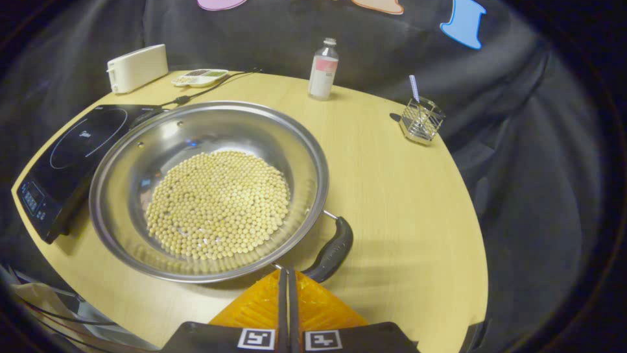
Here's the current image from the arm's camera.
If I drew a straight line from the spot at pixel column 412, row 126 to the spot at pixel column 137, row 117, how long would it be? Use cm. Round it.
Approx. 58 cm
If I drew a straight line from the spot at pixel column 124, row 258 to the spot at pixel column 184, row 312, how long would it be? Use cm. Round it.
Approx. 9 cm
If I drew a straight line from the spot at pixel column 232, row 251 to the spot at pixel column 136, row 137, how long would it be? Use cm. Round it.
Approx. 23 cm
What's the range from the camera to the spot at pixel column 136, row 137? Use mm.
Approx. 207 mm
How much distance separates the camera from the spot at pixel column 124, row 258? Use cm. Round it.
Approx. 11 cm
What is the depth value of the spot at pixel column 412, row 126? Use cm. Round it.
Approx. 43 cm
